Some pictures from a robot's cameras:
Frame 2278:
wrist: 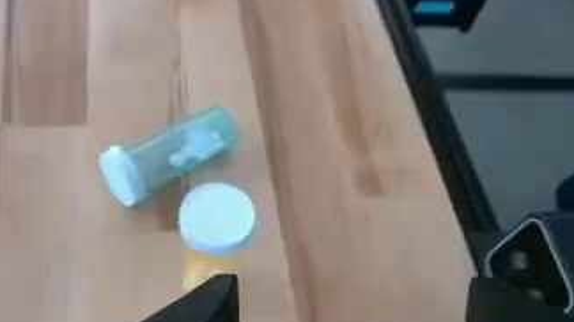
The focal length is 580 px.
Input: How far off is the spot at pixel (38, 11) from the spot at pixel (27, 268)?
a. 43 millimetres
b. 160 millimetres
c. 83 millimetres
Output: b
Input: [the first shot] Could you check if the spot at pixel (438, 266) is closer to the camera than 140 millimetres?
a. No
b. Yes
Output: a
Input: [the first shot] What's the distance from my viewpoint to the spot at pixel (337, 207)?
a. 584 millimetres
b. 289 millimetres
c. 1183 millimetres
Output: b
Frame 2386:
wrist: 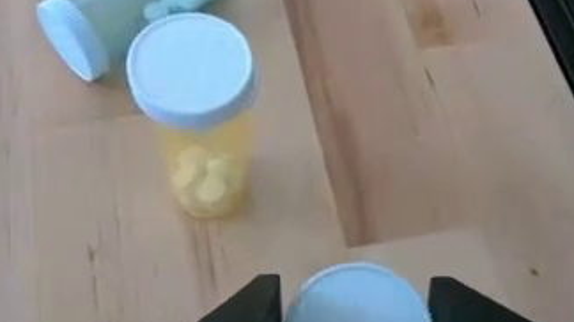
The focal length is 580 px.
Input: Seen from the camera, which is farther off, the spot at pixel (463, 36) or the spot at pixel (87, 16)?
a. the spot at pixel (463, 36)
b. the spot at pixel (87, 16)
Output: a
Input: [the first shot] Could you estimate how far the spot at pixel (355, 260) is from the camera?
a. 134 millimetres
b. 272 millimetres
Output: b
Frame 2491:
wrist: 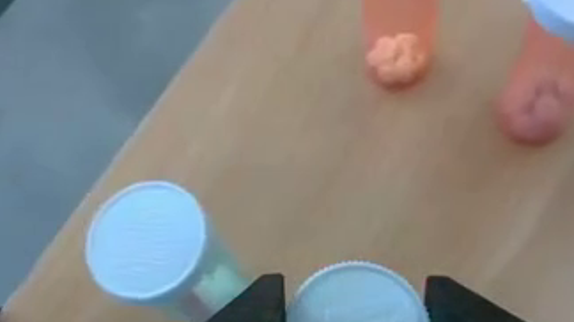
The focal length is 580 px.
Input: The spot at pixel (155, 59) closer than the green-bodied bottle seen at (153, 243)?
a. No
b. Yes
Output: a
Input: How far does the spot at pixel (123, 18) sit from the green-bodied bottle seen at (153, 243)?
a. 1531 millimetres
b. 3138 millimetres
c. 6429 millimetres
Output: a
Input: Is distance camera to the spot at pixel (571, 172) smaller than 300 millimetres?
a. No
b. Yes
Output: b
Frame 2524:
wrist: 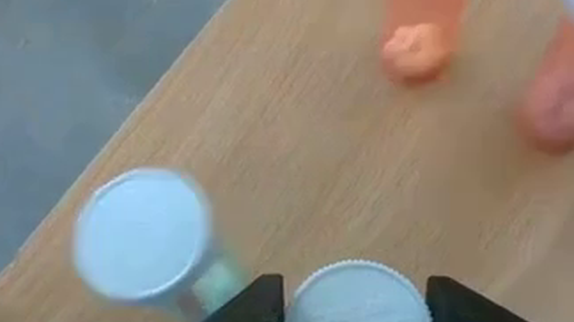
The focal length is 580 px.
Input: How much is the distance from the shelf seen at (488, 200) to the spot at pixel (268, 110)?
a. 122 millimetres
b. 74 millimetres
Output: b
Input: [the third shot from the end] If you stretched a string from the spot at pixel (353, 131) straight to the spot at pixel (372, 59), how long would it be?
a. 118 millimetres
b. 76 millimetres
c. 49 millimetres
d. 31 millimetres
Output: d
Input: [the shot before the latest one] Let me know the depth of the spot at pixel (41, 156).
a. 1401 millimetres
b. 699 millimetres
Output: a
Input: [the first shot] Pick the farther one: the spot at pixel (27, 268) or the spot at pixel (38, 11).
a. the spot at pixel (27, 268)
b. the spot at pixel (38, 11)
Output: b
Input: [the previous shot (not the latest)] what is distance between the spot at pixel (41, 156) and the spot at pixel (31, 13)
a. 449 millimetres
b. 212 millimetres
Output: a
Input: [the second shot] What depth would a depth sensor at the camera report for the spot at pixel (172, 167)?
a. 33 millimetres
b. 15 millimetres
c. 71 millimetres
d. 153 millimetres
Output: d
